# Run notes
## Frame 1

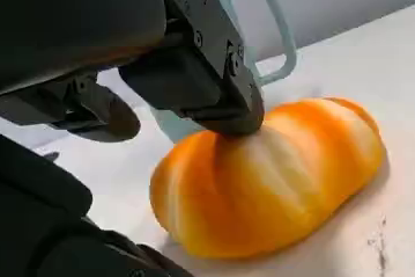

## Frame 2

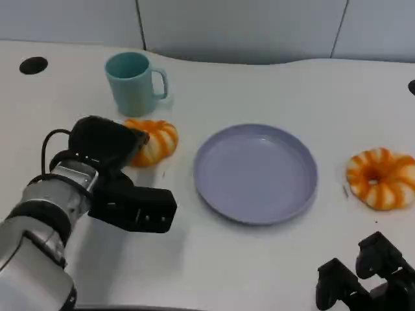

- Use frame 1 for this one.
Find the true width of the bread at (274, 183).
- 0.044 m
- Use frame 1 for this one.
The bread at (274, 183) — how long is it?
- 0.100 m
